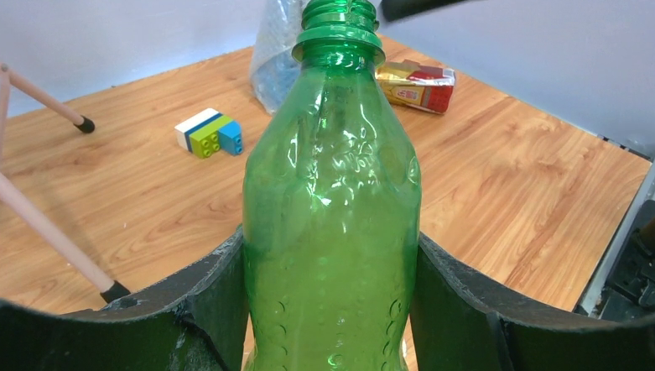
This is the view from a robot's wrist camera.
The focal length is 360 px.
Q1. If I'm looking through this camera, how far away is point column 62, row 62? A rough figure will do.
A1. It's about 56 cm away.

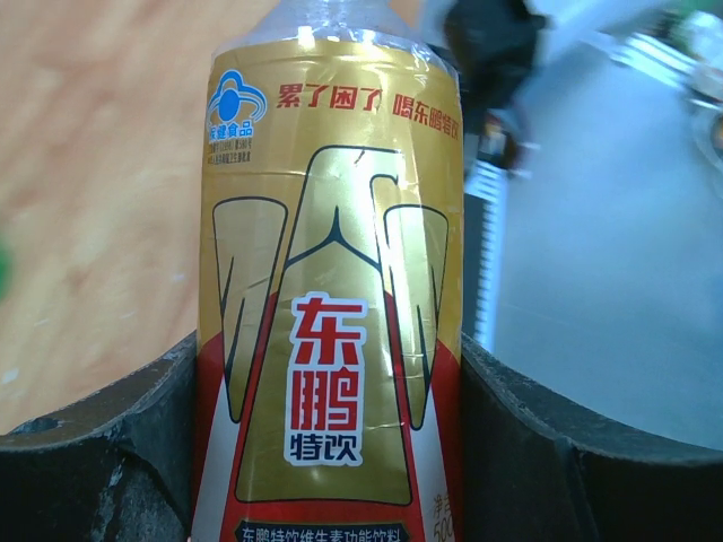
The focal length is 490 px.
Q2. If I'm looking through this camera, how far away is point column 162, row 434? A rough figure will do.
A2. It's about 8 cm away.

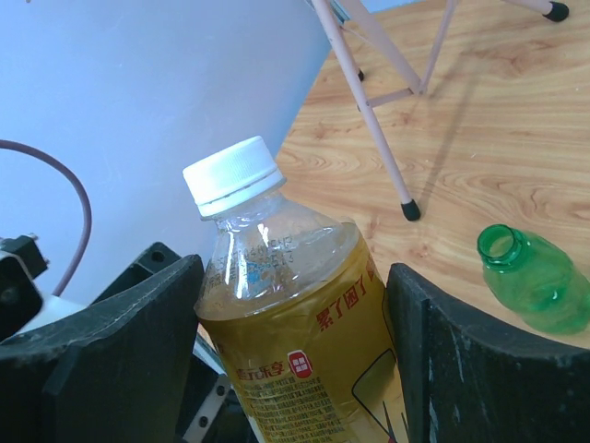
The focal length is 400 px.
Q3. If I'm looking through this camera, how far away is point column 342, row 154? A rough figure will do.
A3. It's about 66 cm away.

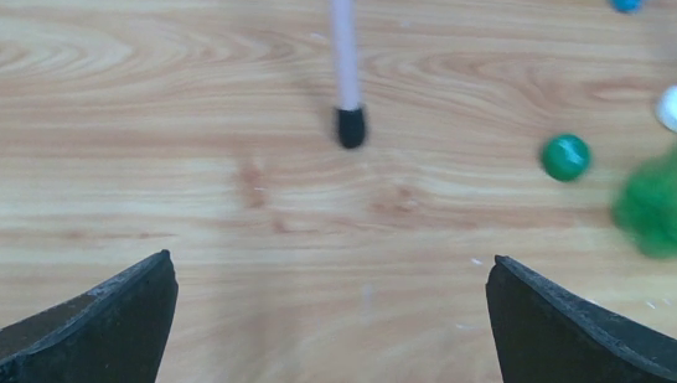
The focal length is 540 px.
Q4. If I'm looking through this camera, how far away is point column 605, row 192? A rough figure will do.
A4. It's about 34 cm away.

